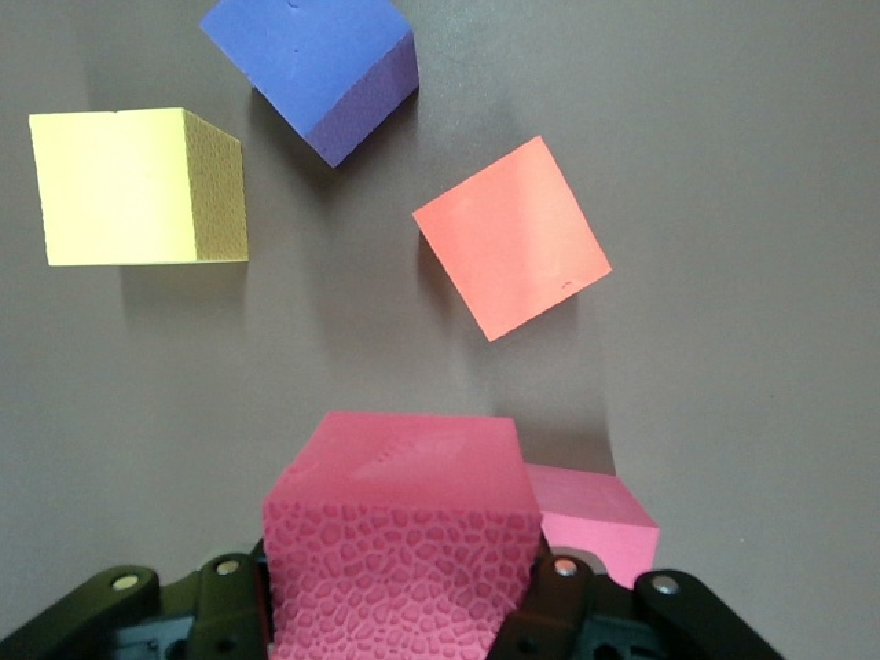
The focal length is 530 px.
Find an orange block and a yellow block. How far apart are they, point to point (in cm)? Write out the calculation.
Orange block: pixel (514, 244), depth ~ 21.6 cm
Yellow block: pixel (142, 186), depth ~ 21.3 cm
Offset across the image ~ 15.2 cm
Depth offset = 21.6 - 21.3 = 0.3 cm
Total distance = sqrt(offset across the image**2 + depth offset**2) = sqrt(15.2**2 + 0.3**2) = 15.2 cm
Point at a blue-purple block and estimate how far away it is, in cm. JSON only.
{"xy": [332, 62], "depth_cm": 20.7}
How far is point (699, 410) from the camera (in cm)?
28.6
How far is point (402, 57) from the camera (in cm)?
22.0
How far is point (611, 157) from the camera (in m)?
0.269
